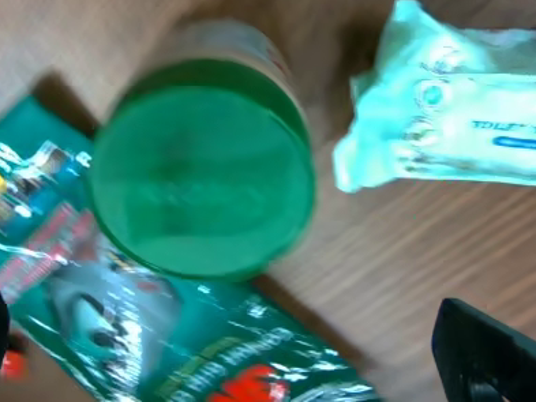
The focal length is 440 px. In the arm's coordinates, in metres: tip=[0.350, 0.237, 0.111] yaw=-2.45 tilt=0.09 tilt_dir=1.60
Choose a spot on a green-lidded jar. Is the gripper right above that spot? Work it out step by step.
Green-lidded jar: pixel (202, 176)
Spot straight below the gripper: (228, 216)
Offset right in the image: about -0.007 m
Offset up in the image: about 0.012 m
Image right, in the arm's axes = (cos(yaw), sin(yaw)) = (cos(-2.45), sin(-2.45)) = (-0.770, -0.638)
Image up, in the arm's axes = (-sin(yaw), cos(yaw)) = (0.638, -0.770)
Move = offset right * image right + offset up * image up = -0.007 * (-0.770, -0.638) + 0.012 * (0.638, -0.770) = (0.013, -0.005) m
Goal = tip + move = (0.350, 0.237) + (0.013, -0.005) = (0.363, 0.232) m
Length of the move = sqrt(0.013^2 + (-0.005)^2) = 0.014 m
Lined up (within 0.02 m)? 0.014 < 0.02, so yes
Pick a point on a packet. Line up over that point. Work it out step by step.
Packet: pixel (514, 106)
Spot straight below the gripper: (228, 216)
Offset right in the image: about 0.101 m
Offset up in the image: about 0.017 m
Image right, in the arm's axes = (cos(yaw), sin(yaw)) = (cos(-2.45), sin(-2.45)) = (-0.770, -0.638)
Image up, in the arm's axes = (-sin(yaw), cos(yaw)) = (0.638, -0.770)
Move = offset right * image right + offset up * image up = 0.101 * (-0.770, -0.638) + 0.017 * (0.638, -0.770) = (-0.067, -0.078) m
Goal = tip + move = (0.350, 0.237) + (-0.067, -0.078) = (0.283, 0.159) m
Length of the move = sqrt((-0.067)^2 + (-0.078)^2) = 0.103 m
Lined up to begin with (within 0.02 m)? 0.103 >= 0.02, so no
